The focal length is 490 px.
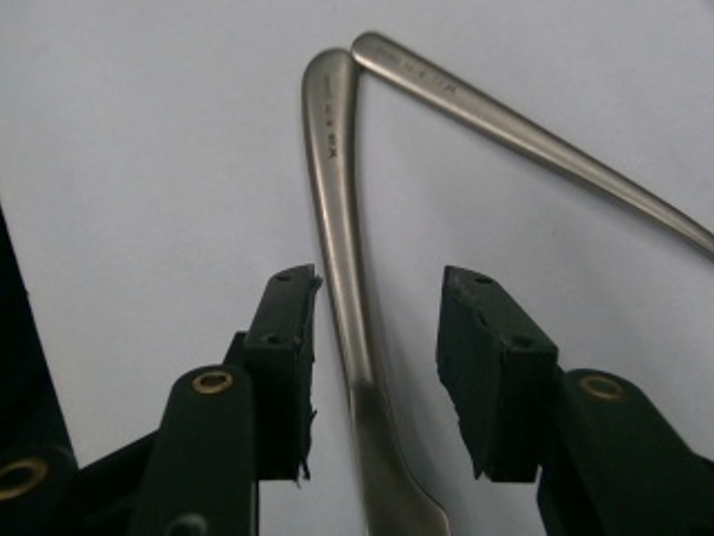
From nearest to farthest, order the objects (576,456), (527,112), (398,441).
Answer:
(576,456)
(398,441)
(527,112)

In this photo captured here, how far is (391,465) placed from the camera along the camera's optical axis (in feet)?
0.413

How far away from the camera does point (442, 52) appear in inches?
6.17

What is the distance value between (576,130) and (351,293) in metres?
0.082

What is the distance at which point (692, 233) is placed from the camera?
0.136 meters

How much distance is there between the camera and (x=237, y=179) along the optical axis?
0.494 ft

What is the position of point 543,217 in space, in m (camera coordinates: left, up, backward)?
(-0.053, 0.014, -0.140)

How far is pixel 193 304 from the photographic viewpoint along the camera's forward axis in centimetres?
14.1

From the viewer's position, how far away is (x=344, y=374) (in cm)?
13.3

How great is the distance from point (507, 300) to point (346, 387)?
62 millimetres

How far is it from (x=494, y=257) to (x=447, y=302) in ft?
0.163

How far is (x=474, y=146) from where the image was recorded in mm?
147

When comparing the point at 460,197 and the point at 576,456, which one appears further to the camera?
the point at 460,197

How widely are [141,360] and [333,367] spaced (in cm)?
5.7

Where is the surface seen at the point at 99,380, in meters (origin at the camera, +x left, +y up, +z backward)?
(0.075, -0.033, -0.137)

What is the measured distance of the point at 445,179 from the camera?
14.5cm

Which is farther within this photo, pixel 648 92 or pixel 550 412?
pixel 648 92
